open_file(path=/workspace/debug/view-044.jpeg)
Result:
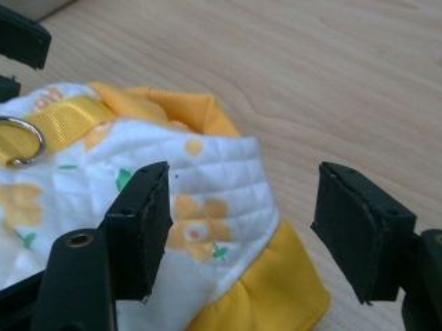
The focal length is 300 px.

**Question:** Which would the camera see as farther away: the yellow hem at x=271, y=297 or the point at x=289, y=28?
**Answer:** The point at x=289, y=28

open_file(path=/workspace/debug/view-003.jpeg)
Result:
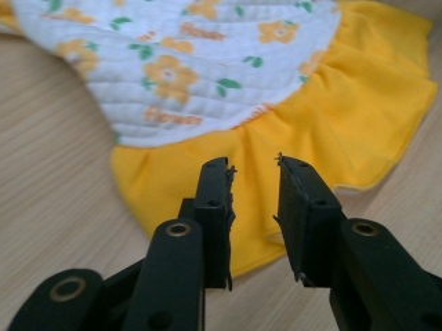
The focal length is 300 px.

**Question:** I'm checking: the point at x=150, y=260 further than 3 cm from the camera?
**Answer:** Yes

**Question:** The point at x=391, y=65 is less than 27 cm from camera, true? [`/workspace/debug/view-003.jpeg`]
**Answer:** Yes

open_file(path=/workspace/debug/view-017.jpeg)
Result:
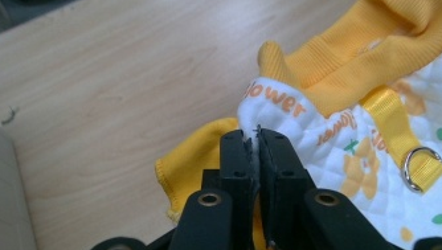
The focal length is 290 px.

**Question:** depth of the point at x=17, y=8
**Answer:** 147.3 cm

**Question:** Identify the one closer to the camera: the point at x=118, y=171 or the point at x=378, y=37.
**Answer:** The point at x=378, y=37

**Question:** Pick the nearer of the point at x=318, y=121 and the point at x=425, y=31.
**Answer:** The point at x=318, y=121

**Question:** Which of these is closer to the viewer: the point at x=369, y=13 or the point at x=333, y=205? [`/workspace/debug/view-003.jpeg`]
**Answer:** The point at x=333, y=205

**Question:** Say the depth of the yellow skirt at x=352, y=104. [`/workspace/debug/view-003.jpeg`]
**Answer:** 19.1 cm

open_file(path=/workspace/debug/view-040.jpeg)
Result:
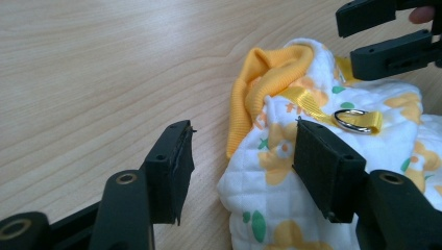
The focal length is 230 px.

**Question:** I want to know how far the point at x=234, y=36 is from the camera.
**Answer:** 22.5 cm

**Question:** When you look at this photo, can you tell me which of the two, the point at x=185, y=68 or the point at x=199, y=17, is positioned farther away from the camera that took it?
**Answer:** The point at x=199, y=17

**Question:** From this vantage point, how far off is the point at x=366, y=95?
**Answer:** 12.9 cm

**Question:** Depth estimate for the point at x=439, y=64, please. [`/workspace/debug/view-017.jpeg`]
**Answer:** 13.2 cm

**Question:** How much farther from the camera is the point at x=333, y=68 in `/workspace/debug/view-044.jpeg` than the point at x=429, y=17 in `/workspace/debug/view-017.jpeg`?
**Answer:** 7.4 cm

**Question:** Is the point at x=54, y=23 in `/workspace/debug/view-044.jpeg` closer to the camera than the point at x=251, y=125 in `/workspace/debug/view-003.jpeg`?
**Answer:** No

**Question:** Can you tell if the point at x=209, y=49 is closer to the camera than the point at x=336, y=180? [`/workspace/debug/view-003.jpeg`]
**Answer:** No

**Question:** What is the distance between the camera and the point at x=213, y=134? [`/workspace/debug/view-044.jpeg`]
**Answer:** 15.0 cm

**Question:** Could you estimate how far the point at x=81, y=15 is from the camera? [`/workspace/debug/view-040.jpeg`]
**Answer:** 20.1 cm

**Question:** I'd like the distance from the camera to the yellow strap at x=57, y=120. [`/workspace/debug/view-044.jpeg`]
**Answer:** 12.4 cm

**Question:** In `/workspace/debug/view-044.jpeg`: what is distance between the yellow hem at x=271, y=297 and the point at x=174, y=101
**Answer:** 10.3 cm

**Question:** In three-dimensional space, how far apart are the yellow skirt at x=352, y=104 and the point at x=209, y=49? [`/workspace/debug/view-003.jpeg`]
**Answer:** 10.1 cm

